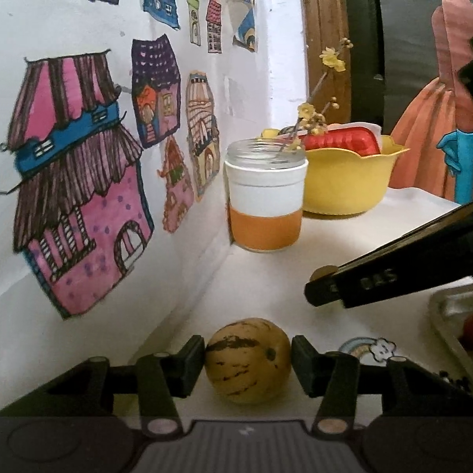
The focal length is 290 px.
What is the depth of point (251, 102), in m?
0.35
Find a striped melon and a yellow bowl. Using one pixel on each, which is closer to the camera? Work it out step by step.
Striped melon: pixel (248, 356), depth ≈ 13.9 cm
Yellow bowl: pixel (345, 183), depth ≈ 31.5 cm
Depths: 13.9 < 31.5
Answer: striped melon
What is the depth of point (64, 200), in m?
0.10
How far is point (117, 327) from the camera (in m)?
0.14
